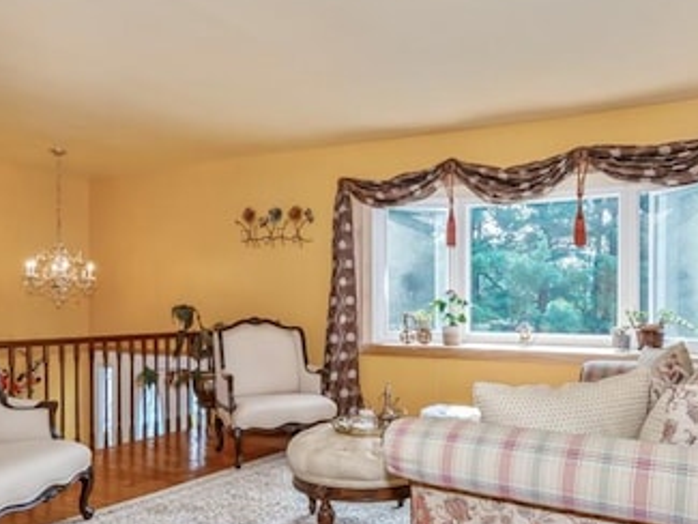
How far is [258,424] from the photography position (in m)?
4.67

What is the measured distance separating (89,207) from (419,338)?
435cm

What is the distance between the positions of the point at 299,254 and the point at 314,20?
3006 mm

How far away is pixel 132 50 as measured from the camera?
3656 mm

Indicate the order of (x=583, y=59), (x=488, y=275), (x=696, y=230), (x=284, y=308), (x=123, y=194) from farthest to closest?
(x=123, y=194), (x=284, y=308), (x=488, y=275), (x=696, y=230), (x=583, y=59)

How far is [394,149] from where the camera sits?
17.7ft

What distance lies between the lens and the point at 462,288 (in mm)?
5164

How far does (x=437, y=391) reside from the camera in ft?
16.5

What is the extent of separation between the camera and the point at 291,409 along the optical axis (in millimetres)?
4789

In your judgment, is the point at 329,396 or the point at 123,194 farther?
the point at 123,194

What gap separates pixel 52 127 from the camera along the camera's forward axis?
539 centimetres

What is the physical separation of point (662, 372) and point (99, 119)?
4240mm

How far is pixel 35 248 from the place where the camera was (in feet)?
23.4

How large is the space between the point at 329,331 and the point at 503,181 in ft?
6.28

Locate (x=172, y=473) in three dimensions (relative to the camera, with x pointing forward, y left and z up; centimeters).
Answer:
(451, 117, -145)

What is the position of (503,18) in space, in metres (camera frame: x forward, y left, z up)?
(3.02, -0.72, 1.11)

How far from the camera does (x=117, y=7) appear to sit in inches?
123

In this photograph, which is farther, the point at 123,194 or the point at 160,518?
the point at 123,194

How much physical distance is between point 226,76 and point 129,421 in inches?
146

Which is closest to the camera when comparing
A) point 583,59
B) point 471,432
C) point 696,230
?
point 471,432

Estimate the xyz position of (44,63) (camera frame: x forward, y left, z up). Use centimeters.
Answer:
(389, 162, 106)

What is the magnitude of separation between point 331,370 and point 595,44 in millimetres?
3271

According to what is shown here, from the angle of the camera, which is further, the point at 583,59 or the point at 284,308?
the point at 284,308
